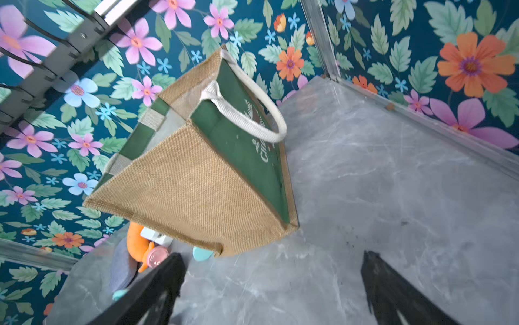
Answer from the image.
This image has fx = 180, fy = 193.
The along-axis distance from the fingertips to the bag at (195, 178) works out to 102 mm.
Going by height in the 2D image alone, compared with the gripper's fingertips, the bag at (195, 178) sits higher.
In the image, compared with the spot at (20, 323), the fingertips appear higher.
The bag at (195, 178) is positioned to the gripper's left.
